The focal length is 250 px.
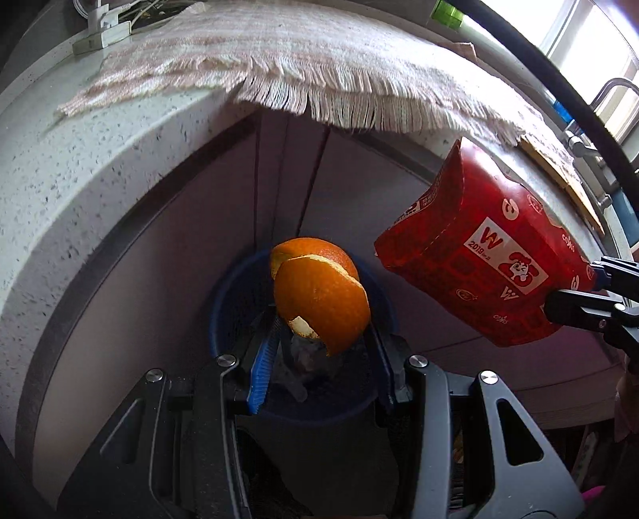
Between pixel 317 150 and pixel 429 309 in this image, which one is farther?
pixel 429 309

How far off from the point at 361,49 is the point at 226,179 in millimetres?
163

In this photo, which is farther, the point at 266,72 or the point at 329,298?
the point at 266,72

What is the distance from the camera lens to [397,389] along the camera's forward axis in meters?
0.07

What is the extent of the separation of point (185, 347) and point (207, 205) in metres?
0.22

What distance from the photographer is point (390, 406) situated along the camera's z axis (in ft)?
0.20

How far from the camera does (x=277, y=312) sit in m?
0.11

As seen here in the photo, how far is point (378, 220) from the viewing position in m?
0.29

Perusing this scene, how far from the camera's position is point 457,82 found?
0.527 feet

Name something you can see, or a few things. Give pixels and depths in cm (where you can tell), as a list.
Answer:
- blown-out window [590, 36]
- blue bin [227, 303]: 31.1 cm

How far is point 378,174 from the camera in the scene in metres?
0.24

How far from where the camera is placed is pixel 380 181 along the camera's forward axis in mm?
242

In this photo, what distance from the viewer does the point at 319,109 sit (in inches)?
5.10

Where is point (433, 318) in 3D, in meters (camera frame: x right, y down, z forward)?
(0.197, 0.115, 0.388)

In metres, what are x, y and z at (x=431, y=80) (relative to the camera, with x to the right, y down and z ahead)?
(0.093, -0.144, 0.155)

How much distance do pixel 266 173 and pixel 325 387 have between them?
0.37 m

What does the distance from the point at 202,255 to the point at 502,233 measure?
24.3cm

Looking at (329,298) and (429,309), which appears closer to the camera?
(329,298)
